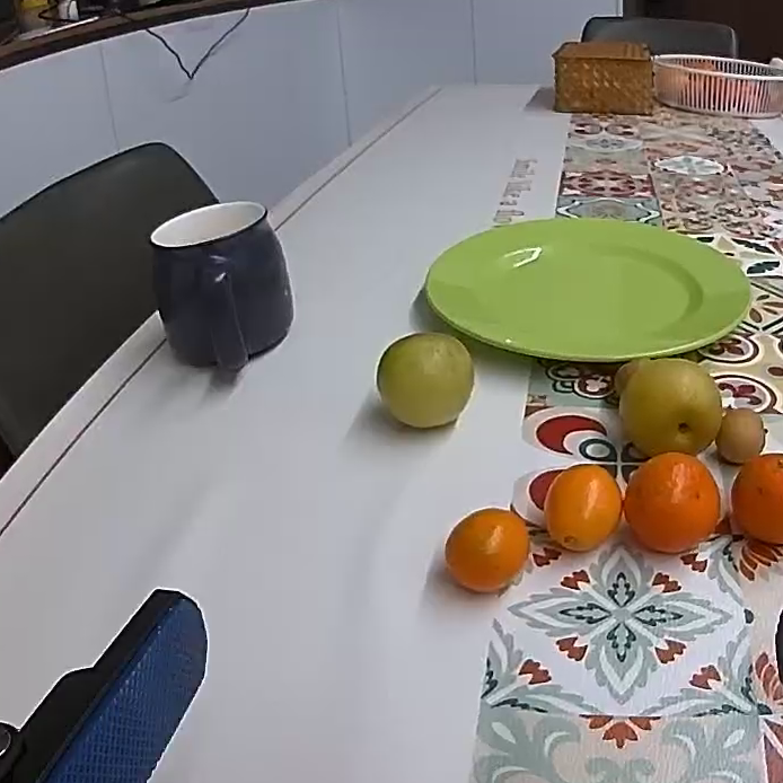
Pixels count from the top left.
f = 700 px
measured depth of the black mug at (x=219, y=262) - 38.2cm
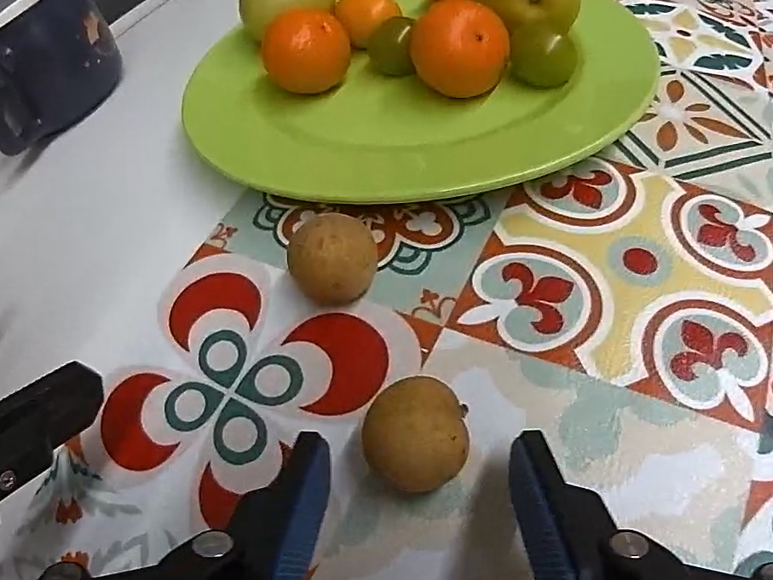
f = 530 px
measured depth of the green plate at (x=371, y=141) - 19.7cm
